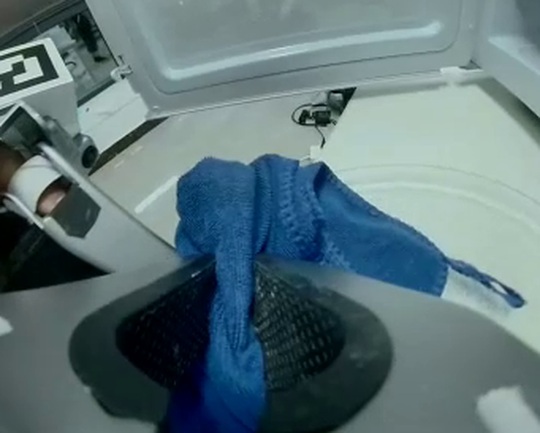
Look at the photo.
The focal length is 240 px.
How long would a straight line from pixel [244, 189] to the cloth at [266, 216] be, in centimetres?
1.6
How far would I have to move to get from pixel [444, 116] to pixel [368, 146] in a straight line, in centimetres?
7.8
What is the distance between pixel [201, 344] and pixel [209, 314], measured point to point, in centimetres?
1.5
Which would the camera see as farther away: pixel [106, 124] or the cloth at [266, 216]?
pixel [106, 124]
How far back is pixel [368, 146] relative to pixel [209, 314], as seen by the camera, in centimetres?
6.1
